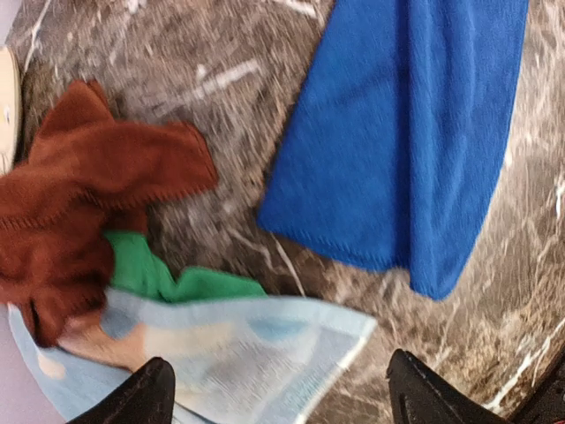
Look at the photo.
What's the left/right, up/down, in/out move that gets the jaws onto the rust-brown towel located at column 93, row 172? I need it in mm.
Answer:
left: 126mm, up: 39mm and forward: 111mm
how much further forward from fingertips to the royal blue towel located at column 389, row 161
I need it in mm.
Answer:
about 107mm
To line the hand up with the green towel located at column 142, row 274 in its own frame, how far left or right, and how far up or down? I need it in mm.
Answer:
left: 96mm and down: 32mm
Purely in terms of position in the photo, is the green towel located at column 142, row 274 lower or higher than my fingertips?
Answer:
higher
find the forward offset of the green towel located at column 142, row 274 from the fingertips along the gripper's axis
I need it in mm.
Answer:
about 98mm
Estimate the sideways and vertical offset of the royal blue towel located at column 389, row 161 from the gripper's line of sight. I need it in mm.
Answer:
right: 66mm and up: 46mm
